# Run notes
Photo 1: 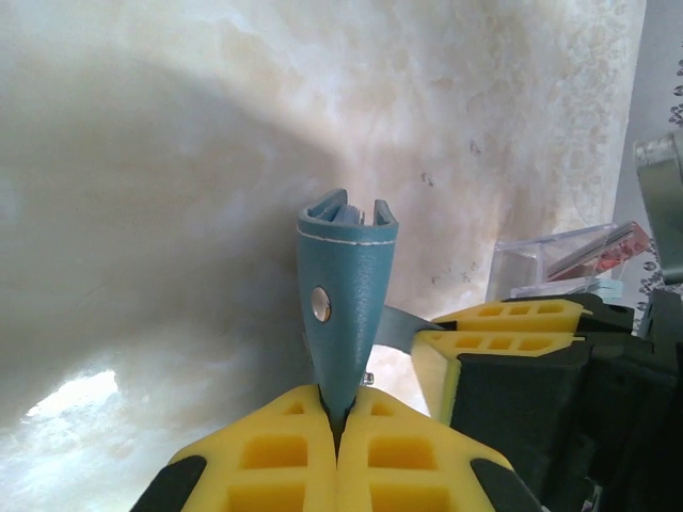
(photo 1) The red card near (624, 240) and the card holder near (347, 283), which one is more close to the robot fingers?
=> Between the card holder near (347, 283) and the red card near (624, 240), the end-of-arm tool is nearest to the card holder.
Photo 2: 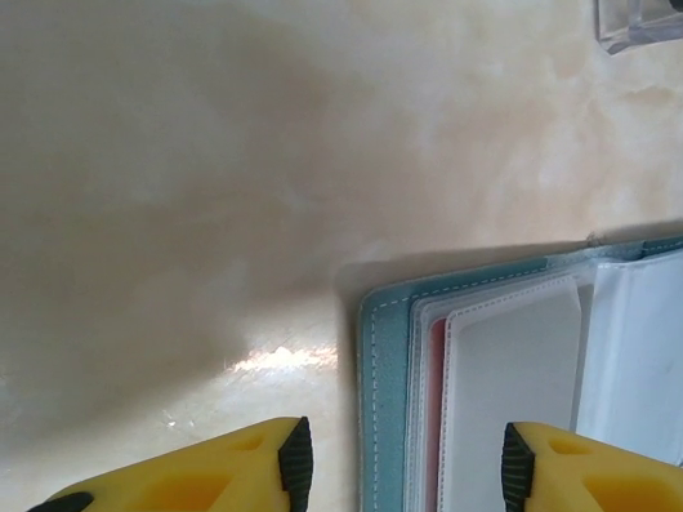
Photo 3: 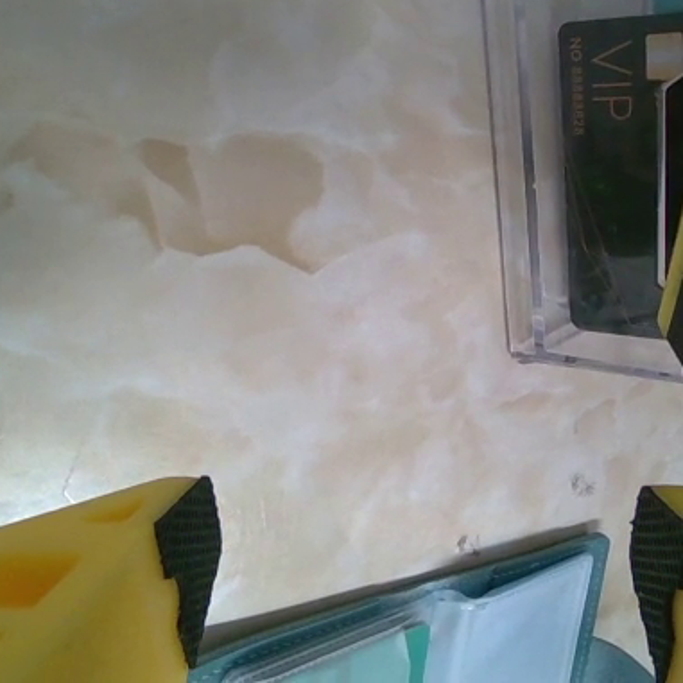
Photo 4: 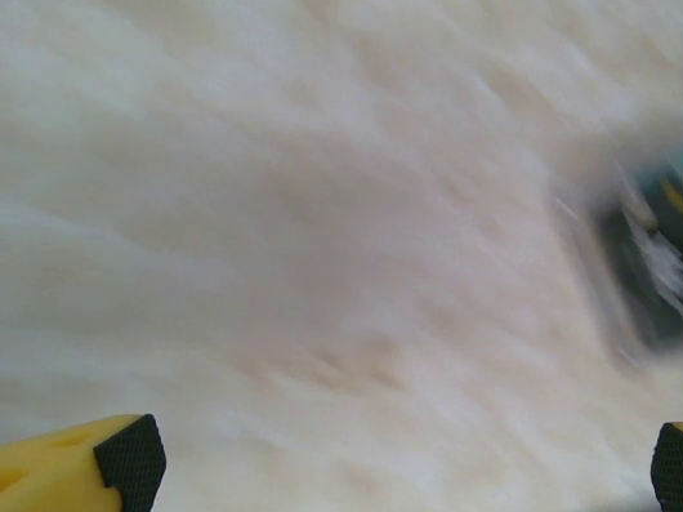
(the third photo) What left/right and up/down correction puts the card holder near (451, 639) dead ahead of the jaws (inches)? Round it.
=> In the wrist camera view, aligning the jaws with the card holder near (451, 639) takes a move of 0 in right and 4 in down.
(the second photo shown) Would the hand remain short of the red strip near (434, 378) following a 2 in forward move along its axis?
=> No
